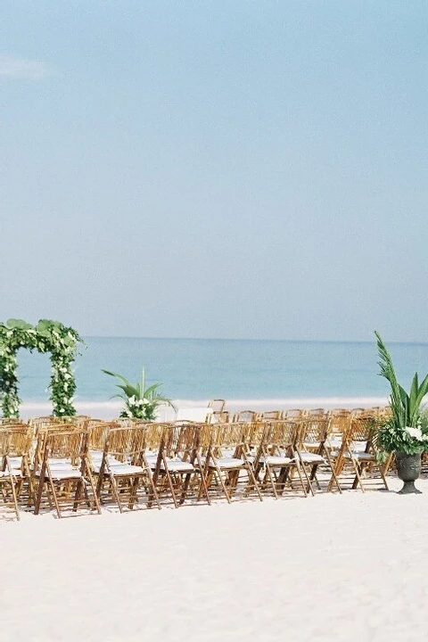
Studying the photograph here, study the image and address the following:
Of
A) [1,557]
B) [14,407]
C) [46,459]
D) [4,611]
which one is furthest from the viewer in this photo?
[14,407]

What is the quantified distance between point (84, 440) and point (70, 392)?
230 inches

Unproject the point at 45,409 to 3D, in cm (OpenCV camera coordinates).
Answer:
(-544, 286, 3647)

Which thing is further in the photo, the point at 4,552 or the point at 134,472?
the point at 134,472

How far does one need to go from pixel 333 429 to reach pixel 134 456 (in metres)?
3.93

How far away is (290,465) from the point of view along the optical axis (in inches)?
428

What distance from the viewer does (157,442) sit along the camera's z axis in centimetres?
1086

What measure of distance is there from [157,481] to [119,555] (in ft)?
9.52

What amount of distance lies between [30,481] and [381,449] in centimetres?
363

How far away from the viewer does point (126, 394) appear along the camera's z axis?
15.8 metres

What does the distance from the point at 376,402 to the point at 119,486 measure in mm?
32039

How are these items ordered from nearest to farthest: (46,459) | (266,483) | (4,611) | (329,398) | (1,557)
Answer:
(4,611)
(1,557)
(46,459)
(266,483)
(329,398)

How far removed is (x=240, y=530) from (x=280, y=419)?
2509mm

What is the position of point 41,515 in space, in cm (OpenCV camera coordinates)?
(-148, 167, 971)

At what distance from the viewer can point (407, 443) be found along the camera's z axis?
11.4 metres

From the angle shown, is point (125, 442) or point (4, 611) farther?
point (125, 442)

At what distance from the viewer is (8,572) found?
7246 mm

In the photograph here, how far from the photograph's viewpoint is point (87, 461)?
9.89m

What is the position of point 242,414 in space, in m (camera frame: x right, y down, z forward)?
(0.33, 1.06, 12.84)

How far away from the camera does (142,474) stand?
394 inches

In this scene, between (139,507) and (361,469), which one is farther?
(361,469)

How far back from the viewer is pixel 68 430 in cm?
1074

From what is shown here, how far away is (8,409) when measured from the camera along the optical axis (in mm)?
15242
